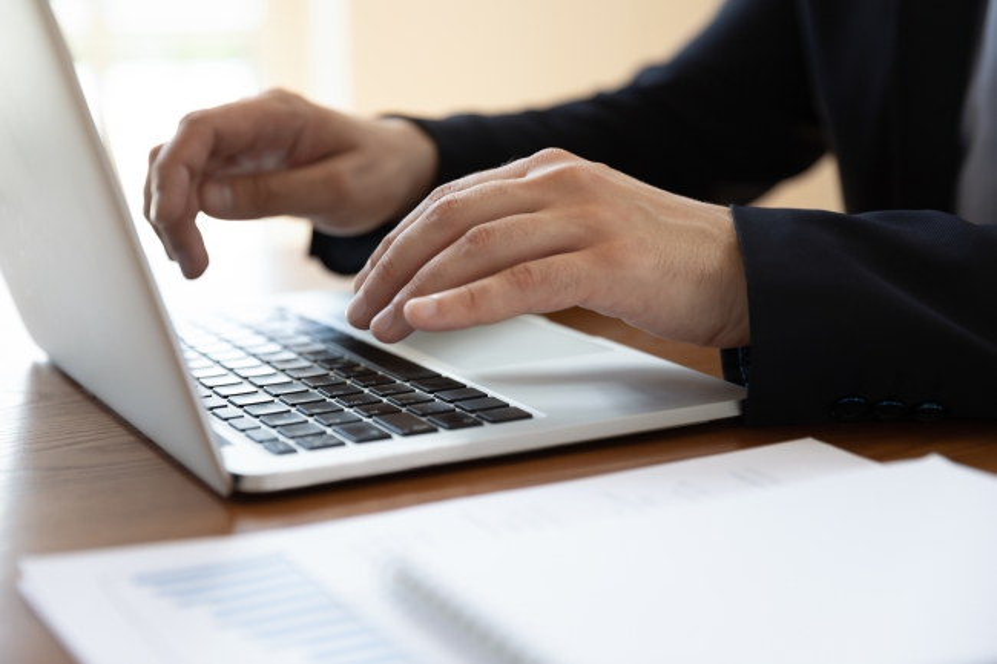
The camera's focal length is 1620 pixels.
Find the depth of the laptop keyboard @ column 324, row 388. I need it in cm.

77.2 centimeters

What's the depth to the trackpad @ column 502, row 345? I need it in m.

0.865 meters

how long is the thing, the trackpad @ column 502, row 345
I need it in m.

0.109 meters

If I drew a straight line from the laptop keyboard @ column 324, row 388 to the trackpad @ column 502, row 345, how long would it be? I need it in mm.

127 millimeters

